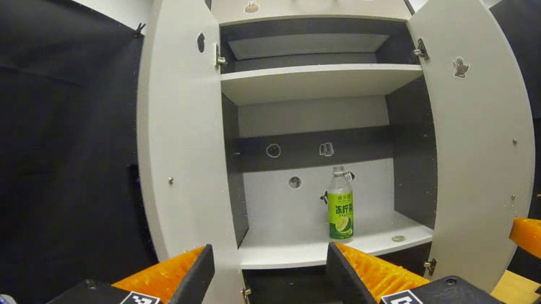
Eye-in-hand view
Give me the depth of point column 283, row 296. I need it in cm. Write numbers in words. Fifty-four centimetres.
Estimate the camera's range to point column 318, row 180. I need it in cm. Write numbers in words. Sixty-nine centimetres.
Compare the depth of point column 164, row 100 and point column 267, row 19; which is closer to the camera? Point column 164, row 100.
